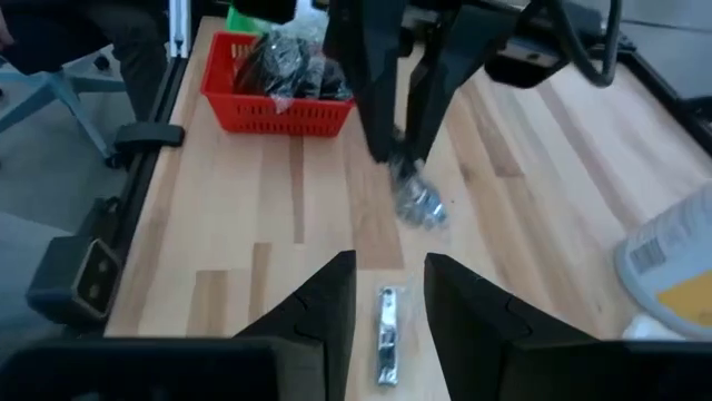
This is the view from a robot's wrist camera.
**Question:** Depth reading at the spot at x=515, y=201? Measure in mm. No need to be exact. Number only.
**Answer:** 400

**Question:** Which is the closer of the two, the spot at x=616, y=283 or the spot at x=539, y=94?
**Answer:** spot at x=616, y=283

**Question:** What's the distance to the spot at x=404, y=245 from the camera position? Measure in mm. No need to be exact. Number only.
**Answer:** 340

